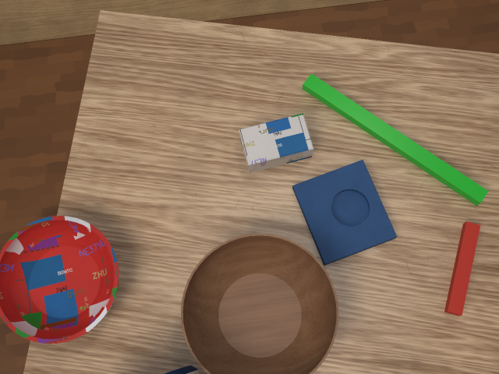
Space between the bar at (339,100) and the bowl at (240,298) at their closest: 12.7 cm
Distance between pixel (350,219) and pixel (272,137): 9.5 cm
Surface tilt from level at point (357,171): 0 deg
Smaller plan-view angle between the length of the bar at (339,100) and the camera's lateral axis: 37 deg
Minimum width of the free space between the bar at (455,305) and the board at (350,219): 5.2 cm
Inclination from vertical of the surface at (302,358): 37 deg
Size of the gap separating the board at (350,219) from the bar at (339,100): 2.5 cm
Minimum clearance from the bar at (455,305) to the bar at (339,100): 1.8 cm
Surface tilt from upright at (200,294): 34 deg
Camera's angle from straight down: 15 deg
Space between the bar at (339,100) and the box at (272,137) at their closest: 2.7 cm
